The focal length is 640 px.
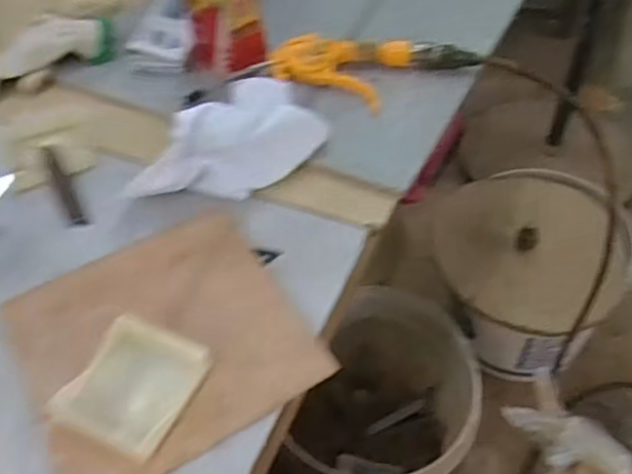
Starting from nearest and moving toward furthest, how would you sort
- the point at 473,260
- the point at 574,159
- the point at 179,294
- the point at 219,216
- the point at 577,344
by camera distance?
the point at 179,294 < the point at 219,216 < the point at 473,260 < the point at 577,344 < the point at 574,159

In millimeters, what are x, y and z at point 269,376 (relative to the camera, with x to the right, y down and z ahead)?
(-31, 92, 423)

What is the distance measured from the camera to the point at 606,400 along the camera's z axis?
1.154 metres

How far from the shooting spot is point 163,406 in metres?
0.403

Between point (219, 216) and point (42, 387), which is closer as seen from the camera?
point (42, 387)

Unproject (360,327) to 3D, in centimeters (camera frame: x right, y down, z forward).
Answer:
(7.5, 15.2, 107.0)

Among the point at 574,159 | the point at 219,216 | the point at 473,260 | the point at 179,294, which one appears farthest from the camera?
the point at 574,159

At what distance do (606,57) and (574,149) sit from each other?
0.644m

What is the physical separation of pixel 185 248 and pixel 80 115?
217 millimetres

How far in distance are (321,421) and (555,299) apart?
0.431 metres

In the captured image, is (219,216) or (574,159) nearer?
(219,216)

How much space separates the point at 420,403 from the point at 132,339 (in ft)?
2.327

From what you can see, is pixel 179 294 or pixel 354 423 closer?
pixel 179 294

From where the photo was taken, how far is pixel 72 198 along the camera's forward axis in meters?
0.539

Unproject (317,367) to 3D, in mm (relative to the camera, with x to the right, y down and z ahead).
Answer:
(1, 87, 424)

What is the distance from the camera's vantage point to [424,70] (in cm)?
62.5

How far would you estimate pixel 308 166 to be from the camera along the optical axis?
1.794 feet

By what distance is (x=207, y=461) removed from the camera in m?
0.387

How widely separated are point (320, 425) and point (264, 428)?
0.710m

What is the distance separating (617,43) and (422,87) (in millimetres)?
1656

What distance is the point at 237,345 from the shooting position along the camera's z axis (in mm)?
439

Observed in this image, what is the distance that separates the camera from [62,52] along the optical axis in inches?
25.09

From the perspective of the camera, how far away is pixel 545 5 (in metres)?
1.821
